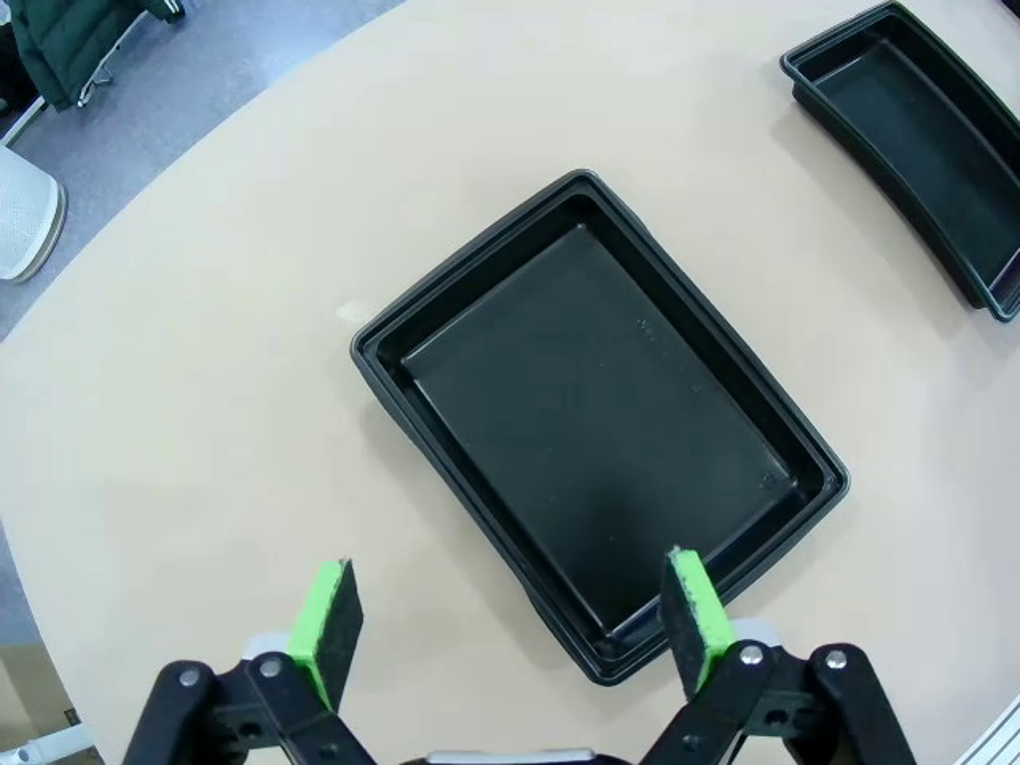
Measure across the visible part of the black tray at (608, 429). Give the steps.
Actual size ≈ 13.4 cm
Opposite edges: (475, 518), (724, 323)
Apparent size = √((724 - 475)² + (518 - 323)²) = 316 px
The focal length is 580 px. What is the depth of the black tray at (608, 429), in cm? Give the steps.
Distance = focal length · actual size / apparent size = 580 · 13.4 / 316 = 24.6 cm
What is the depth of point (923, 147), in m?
0.27
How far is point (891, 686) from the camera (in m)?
0.22
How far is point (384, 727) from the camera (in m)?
0.25
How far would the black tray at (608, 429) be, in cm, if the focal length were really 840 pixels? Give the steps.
Distance = focal length · actual size / apparent size = 840 · 13.4 / 316 = 35.6 cm
